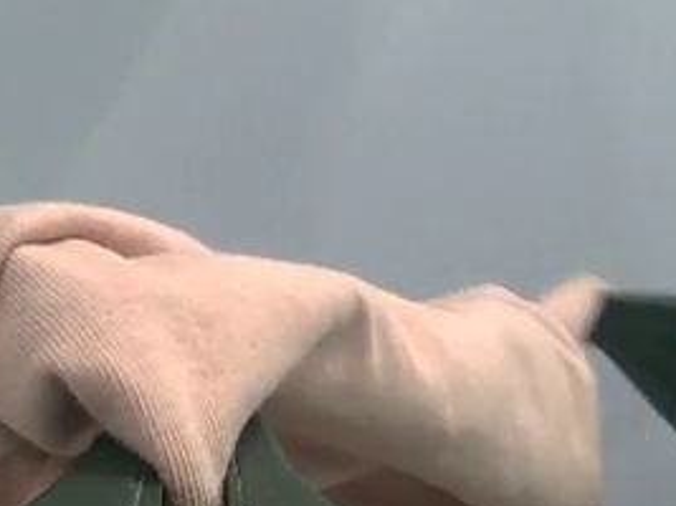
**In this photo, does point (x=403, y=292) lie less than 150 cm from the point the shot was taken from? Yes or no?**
yes

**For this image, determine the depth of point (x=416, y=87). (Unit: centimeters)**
90.1 cm

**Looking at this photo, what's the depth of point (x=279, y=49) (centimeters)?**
94.2 cm

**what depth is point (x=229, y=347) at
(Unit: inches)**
4.6 in

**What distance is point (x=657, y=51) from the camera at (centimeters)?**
85.4 cm

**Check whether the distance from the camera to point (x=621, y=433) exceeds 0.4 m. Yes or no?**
yes

